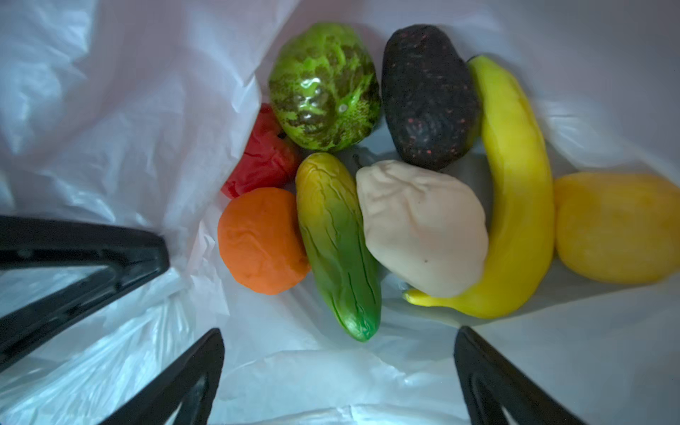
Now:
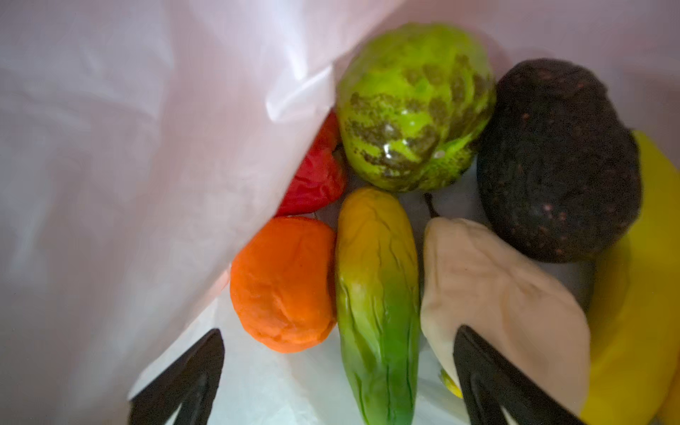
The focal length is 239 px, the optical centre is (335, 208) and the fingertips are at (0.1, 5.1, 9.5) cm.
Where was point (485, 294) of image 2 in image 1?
[396, 206]
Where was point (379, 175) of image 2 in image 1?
[304, 133]
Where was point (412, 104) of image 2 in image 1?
[304, 74]
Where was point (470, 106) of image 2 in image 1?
[345, 66]
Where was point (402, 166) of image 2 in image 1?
[314, 120]
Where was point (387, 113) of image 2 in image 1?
[291, 85]
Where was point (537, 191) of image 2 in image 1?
[403, 112]
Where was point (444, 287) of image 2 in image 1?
[371, 213]
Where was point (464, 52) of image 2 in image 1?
[332, 34]
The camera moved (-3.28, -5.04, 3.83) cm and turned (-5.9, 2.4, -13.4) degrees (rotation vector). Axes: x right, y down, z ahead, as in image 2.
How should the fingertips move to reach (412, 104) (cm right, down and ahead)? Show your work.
Same point in image 1: (304, 74)
Lens distortion: small
Without the rotation = (304, 74) rotated by (5.9, -2.4, 13.4) degrees = (329, 34)
Disparity in x = 329 - 412 = -83 px
Pixels from centre = 329 - 335 = -6 px
Depth = (focal length * move right - pixels from centre * move ahead) / disparity = (239 * (-3.28) - (-6) * 3.83) / (-83) = (-783.92 - (-22.98)) / (-83) = -760.94 / (-83) = 9.2 cm
Right of the camera ~ 2.9 cm
Down from the camera ~ -3.7 cm
Offset = (right, down, depth) - fingertips = (2.9, -3.7, 9.2) - (0.1, 5.1, 9.5) = (2.8, -8.8, -0.3) cm
Between the fingers? no
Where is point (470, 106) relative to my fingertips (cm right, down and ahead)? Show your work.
Same point in image 1: (345, 66)
Lens distortion: small
Without the rotation = (345, 66) rotated by (5.9, -2.4, 13.4) degrees = (373, 37)
Disparity in x = 373 - 470 = -97 px
Pixels from centre = 373 - 335 = 38 px
Depth = (focal length * move right - pixels from centre * move ahead) / disparity = (239 * (-3.28) - 38 * 3.83) / (-97) = (-783.92 - 145.54) / (-97) = -929.46 / (-97) = 9.6 cm
Right of the camera ~ 5.4 cm
Down from the camera ~ -3.8 cm
Offset = (right, down, depth) - fingertips = (5.4, -3.8, 9.6) - (0.1, 5.1, 9.5) = (5.3, -8.9, 0.1) cm
Between the fingers? no
